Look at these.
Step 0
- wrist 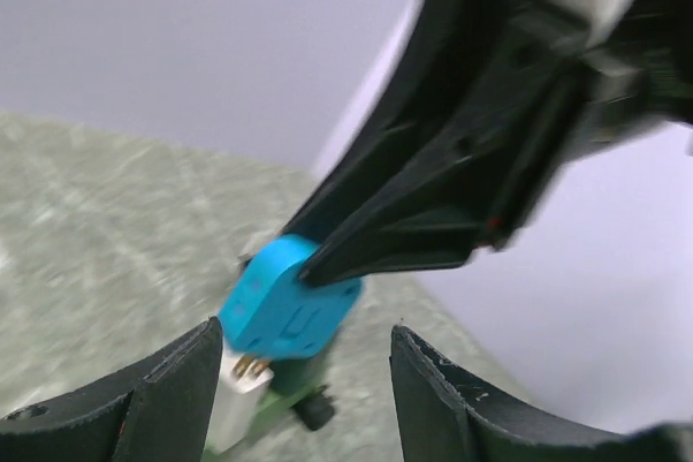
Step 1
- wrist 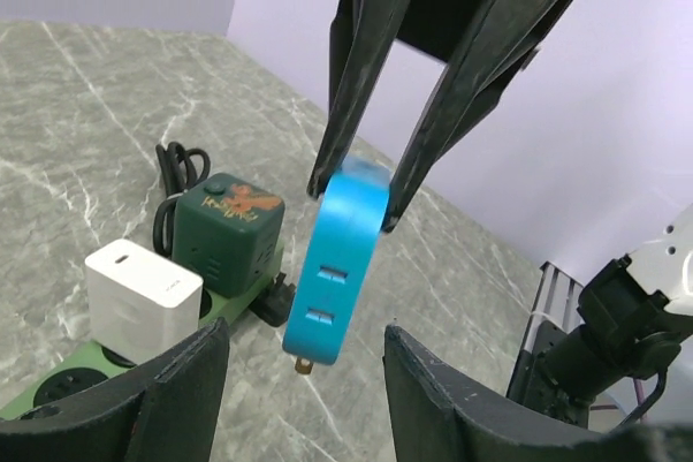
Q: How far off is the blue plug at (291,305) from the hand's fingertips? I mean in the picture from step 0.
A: 4.3 cm.
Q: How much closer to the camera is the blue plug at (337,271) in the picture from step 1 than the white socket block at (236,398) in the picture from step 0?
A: 15.0 cm.
